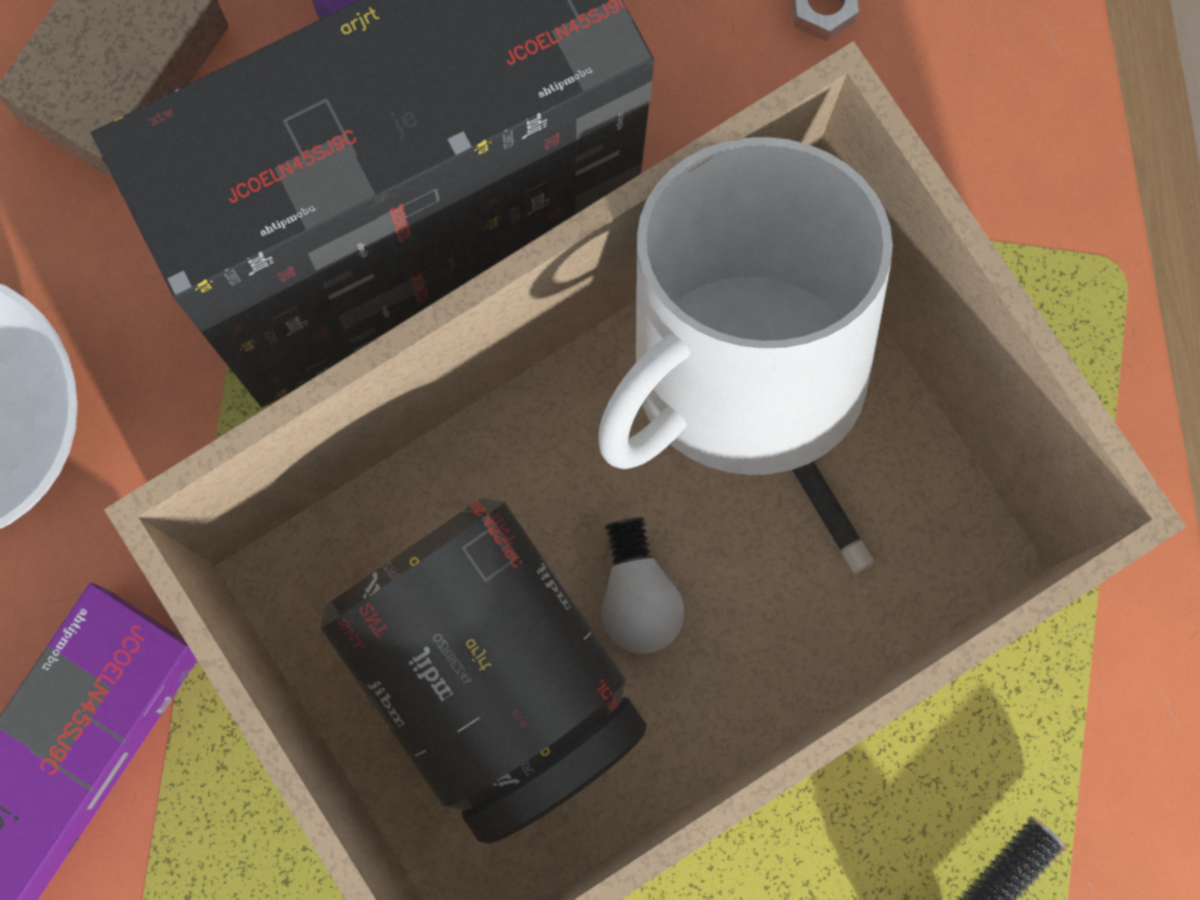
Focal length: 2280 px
Q: what is distance between the bulb at pixel x=638, y=593 and the jar at pixel x=485, y=671
Tell me briefly.
A: About 11.5 cm, straight-line.
Q: Which of the bulb at pixel x=638, y=593 and the box at pixel x=376, y=167 is at the front, depth-wise? Tell me briefly.
A: The box is nearer the lens.
Q: which of pixel x=257, y=629 and the jar at pixel x=485, y=671 does the camera see from farther away
Tell me briefly.
A: I'd go with pixel x=257, y=629.
Q: So how far away from us is the mug at pixel x=760, y=278 in this picture? Tell me briefly.
A: The mug at pixel x=760, y=278 sits about 84.8 cm away.
Q: Please compute the straight-line distance between the box at pixel x=376, y=167 and the mug at pixel x=760, y=278. Tell me briefly.
A: About 17.7 cm.
